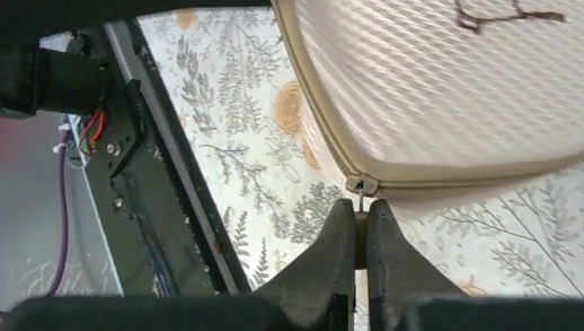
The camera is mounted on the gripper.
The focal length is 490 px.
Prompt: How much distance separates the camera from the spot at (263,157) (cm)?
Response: 38.5

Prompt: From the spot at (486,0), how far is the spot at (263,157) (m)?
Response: 0.250

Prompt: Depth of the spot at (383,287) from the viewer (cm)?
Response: 8.0

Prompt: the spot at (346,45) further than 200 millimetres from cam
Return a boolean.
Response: false

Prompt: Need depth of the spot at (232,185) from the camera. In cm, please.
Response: 40.8

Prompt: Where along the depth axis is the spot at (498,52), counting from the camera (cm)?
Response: 14.8

